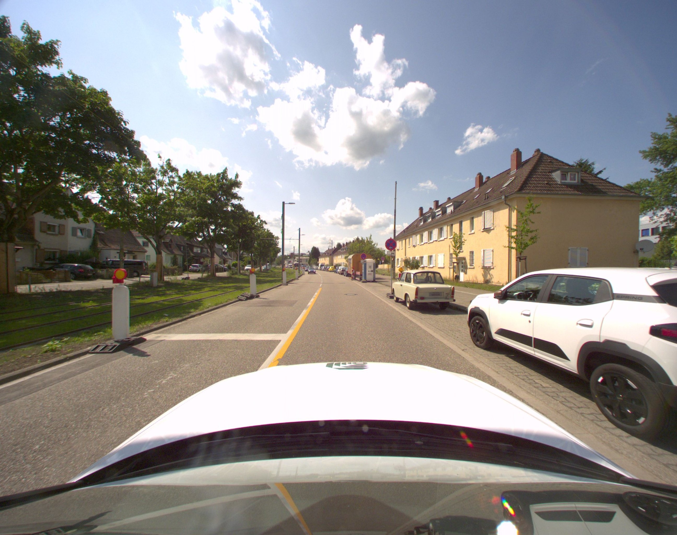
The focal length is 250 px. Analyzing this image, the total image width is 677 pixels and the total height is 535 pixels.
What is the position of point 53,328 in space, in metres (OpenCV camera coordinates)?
(-7.70, 1.64, 6.74)

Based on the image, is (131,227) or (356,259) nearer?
(131,227)

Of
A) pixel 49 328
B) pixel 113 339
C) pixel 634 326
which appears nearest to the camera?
pixel 634 326

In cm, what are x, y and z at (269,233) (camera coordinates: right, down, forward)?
(-1713, -756, 5887)

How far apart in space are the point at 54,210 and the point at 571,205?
3098cm

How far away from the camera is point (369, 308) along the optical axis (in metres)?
9.40

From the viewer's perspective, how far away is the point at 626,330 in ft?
7.55

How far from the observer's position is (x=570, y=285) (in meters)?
3.23

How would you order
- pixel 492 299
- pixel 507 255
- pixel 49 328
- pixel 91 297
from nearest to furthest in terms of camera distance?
pixel 492 299, pixel 49 328, pixel 91 297, pixel 507 255

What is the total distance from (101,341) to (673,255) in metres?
13.9

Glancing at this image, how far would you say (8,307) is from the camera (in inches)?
375

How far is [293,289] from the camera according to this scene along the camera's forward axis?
18207 millimetres

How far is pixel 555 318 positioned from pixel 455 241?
19.1 meters

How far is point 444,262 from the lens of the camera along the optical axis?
26685 millimetres

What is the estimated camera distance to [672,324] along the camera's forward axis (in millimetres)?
2112

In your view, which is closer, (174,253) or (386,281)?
(386,281)

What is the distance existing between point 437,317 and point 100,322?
9881 mm

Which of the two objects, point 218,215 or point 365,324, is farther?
point 218,215

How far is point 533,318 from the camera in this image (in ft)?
11.2

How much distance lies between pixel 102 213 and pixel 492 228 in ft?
94.8

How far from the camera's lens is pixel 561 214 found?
55.3 ft

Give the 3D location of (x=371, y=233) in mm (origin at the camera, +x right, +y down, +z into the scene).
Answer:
(8265, -9363, 75150)

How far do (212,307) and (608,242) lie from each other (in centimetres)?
2434
